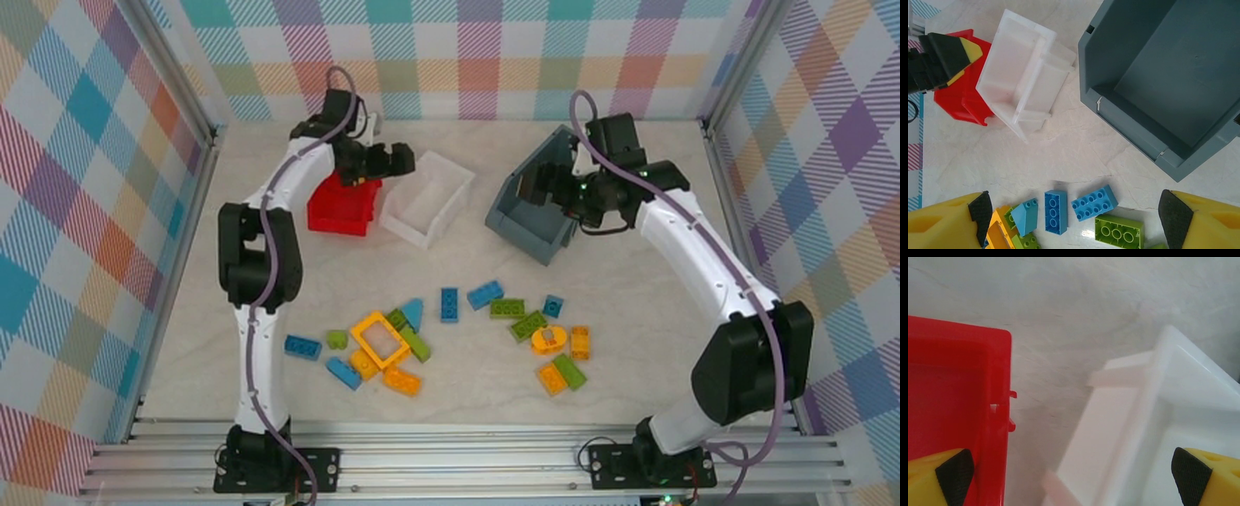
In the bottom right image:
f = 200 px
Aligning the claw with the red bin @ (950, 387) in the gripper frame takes 8.5 cm left and 0.7 cm up.
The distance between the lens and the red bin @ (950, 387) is 14.1 cm.
